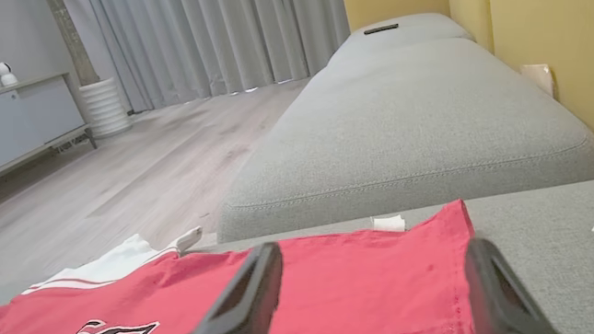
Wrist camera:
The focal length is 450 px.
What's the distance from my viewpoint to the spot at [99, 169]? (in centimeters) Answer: 259.5 cm
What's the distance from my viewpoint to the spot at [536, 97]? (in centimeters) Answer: 70.3 cm
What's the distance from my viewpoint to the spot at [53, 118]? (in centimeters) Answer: 289.0 cm
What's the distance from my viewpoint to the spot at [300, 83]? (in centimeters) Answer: 368.0 cm
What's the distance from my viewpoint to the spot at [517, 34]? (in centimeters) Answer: 109.4 cm
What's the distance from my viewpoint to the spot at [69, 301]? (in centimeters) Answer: 39.8 cm
